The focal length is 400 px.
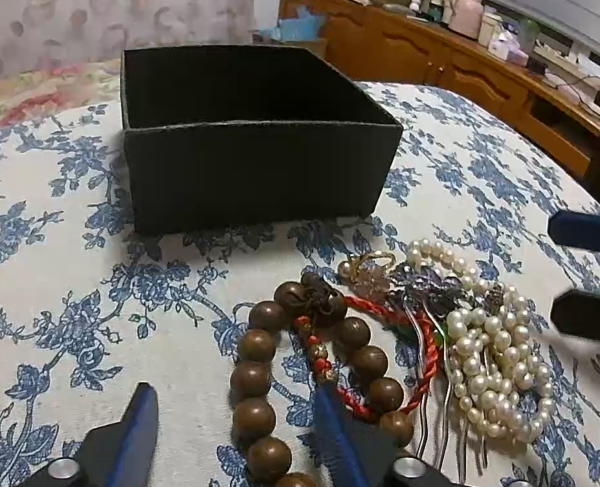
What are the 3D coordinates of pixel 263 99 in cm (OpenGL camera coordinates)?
(-2.3, 10.5, -27.6)

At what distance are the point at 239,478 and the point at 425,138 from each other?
12.01 inches

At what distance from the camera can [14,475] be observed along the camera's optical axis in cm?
8.6

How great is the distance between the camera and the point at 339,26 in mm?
1734

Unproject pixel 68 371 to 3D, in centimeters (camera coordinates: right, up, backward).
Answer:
(-8.2, -4.5, -11.9)

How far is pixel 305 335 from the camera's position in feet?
0.482

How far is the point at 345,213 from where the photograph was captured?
21.3 cm

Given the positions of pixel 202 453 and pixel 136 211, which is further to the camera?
pixel 136 211

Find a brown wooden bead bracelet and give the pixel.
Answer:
(271,401)

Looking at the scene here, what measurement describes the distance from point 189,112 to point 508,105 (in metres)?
1.303

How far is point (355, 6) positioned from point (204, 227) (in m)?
1.834

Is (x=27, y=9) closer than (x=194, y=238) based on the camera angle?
No

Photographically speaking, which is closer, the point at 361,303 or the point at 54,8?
the point at 361,303

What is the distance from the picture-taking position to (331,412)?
10.1 centimetres

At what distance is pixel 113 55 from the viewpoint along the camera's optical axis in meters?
1.714

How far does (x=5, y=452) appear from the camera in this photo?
0.090 metres

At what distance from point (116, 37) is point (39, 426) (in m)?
2.084

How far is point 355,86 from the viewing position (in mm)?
217

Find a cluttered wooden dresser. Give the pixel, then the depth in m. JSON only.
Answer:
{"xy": [465, 50], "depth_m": 1.274}
